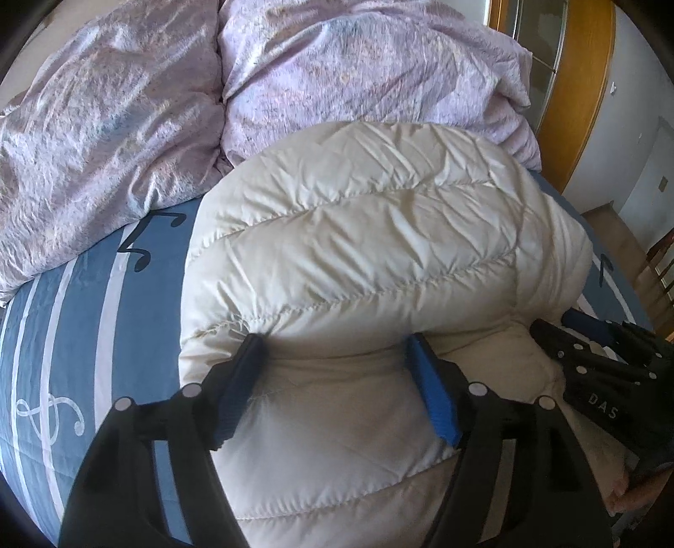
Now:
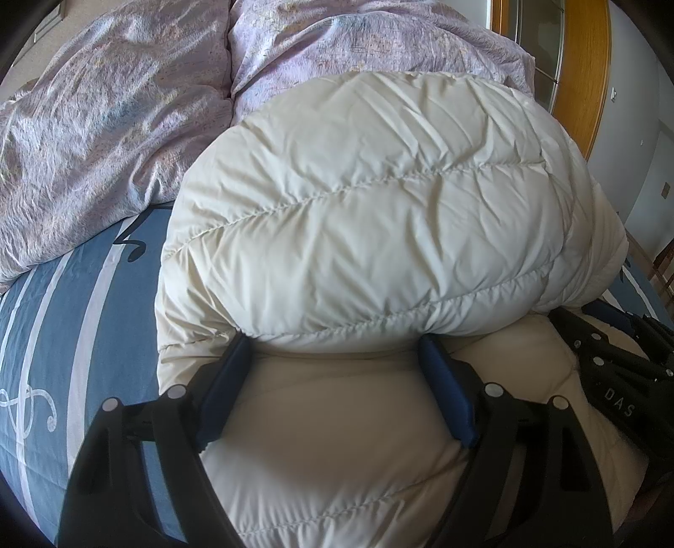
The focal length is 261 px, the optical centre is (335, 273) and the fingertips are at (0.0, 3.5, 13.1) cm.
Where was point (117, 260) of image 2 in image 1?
[124, 269]
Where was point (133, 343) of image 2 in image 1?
[150, 347]
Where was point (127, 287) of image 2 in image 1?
[138, 295]
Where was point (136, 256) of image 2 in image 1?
[142, 266]
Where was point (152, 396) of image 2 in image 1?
[169, 396]
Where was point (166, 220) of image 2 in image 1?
[170, 226]
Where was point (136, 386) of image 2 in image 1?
[157, 388]
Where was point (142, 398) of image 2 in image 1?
[162, 398]
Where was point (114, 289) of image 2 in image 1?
[125, 297]
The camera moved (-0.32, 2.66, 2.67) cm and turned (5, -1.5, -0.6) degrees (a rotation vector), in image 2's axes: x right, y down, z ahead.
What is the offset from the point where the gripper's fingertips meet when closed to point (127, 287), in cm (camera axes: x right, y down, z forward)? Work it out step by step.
In image 1: (138, 295)
Lens distortion: too large to triangulate
Depth by eye ≈ 18.2 cm
Right of the camera ≈ -19.1 cm
Down from the camera ≈ 1.2 cm
From the fingertips = (right, down, depth) − fingertips = (-19.1, 1.2, 18.2) − (0.0, 3.5, 13.1) = (-19.1, -2.3, 5.1) cm
Between the fingers? no
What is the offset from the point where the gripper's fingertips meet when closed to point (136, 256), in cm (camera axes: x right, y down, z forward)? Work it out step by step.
In image 1: (142, 266)
Lens distortion: large, but it has little effect on this depth
Without the rotation = (142, 266) rotated by (-5, 1.5, 0.6) degrees = (152, 287)
Parallax in y = 287 − 256 = 31 px
Pixels from centre = 287 − 273 = 14 px
Depth = (focal length × move down − pixels from centre × move ahead) ÷ parallax = (261 × 2.66 − 14 × 2.67) ÷ 31 = (694.26 − 37.38) ÷ 31 = 656.88 ÷ 31 = 21.2 cm
Right of the camera ≈ -20.8 cm
Down from the camera ≈ -1.8 cm
From the fingertips = (right, down, depth) − fingertips = (-20.8, -1.8, 21.2) − (0.0, 3.5, 13.1) = (-20.8, -5.3, 8.1) cm
Between the fingers? no
